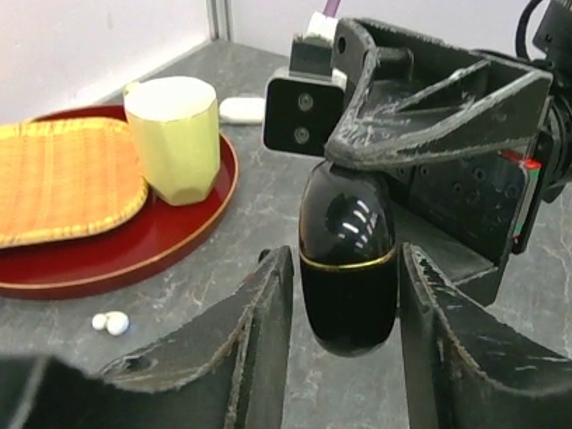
[request] Tell me the sideways distance I'd have to cover to line up with the red plate at 94,265. Measure in inches. Return JSON. Use signs: + is right.
[reply] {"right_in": -9.0}
[request] Does the TCP fall short of the red plate at 94,265 after 16 in along its heading? Return JSON.
[reply] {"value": false}
